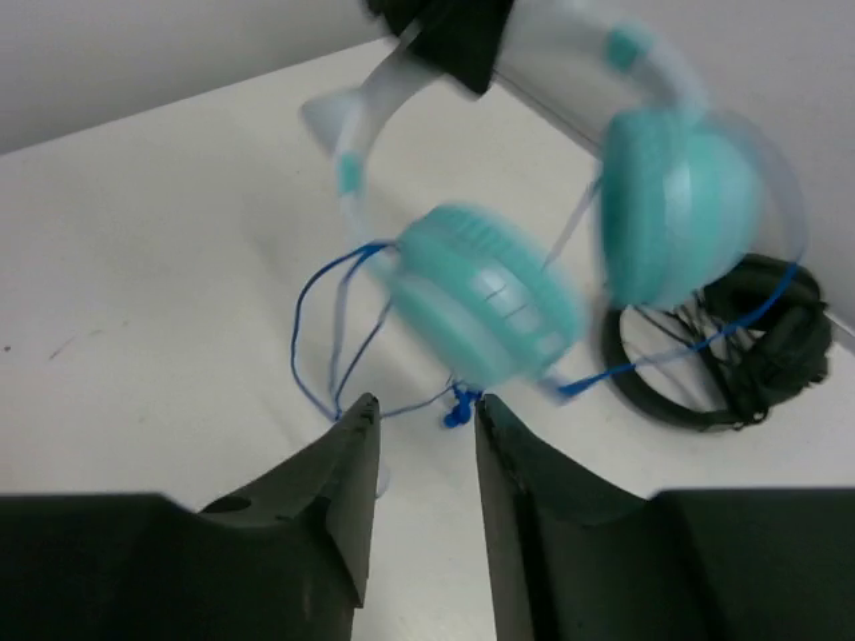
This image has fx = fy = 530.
Does nudging the pale pointed ear at <334, 110> on its left side, as the camera sees it, move it farther or closer, relative to the black headphones at <764, 370>?
closer
Which way should the camera pan to push the black headphones at <764, 370> further from the centre of the view, right or left?
left
Suppose the pale pointed ear at <334, 110> was the goal and the gripper had been traveling to the right as the camera sees it. Has it stopped short or overshot?
overshot
Sorting items by how far they are from the camera, farthest first, does the black headphones at <764, 370> come after the pale pointed ear at <334, 110>?
no
